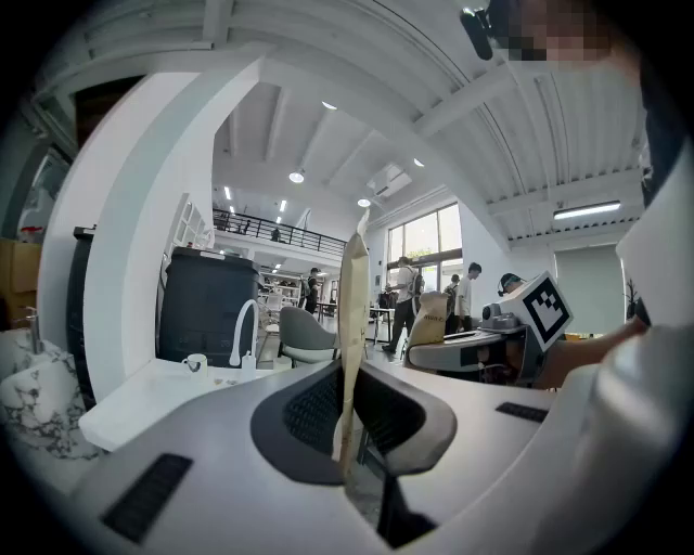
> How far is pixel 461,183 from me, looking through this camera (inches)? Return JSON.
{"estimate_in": 64.1}
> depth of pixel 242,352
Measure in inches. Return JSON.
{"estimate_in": 31.3}
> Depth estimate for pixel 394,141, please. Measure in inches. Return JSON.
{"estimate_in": 48.8}
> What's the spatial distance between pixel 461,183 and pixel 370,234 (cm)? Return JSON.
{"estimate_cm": 604.1}
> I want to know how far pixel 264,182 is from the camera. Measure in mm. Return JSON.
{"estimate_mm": 4962}
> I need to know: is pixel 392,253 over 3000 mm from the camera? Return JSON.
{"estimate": true}
